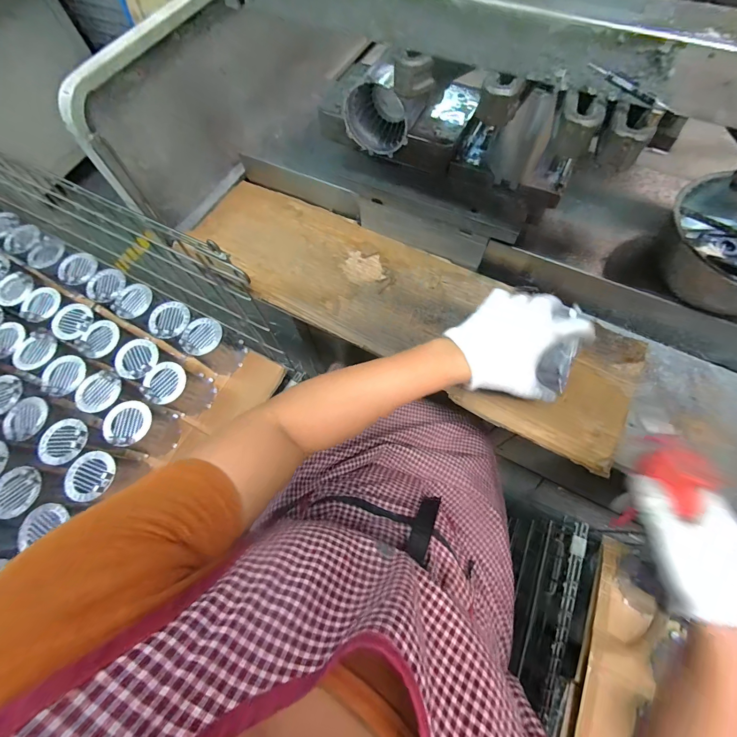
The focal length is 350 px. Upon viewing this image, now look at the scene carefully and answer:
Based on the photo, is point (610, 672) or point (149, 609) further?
point (610, 672)

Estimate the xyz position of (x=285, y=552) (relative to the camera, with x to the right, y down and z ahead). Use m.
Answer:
(-0.063, 0.141, 0.265)

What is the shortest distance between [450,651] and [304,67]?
93.7 centimetres

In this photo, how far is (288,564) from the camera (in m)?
0.26

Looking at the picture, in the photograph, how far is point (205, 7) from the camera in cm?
51.3

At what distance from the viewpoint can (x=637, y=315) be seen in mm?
514

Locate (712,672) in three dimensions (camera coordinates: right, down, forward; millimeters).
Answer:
(273, 241, 276)

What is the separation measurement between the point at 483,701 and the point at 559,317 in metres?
0.34

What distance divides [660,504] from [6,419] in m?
1.03

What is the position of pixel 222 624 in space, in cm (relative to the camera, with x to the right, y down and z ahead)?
(-8.4, 14.8, 20.0)

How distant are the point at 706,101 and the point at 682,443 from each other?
0.38m

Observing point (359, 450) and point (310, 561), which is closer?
point (310, 561)

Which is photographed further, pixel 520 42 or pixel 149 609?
pixel 520 42

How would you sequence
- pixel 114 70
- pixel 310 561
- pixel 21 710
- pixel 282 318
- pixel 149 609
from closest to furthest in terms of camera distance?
pixel 21 710, pixel 149 609, pixel 310 561, pixel 114 70, pixel 282 318

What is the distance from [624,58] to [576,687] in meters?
0.79

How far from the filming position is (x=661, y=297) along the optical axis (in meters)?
0.49

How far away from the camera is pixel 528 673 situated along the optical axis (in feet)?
2.20

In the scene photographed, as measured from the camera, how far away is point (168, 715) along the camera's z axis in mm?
161

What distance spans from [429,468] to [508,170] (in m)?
0.46

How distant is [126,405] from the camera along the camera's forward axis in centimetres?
66.9

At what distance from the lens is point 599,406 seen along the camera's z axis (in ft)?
1.51

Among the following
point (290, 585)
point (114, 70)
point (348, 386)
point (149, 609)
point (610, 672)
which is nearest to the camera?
point (149, 609)

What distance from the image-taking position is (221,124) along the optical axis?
642mm
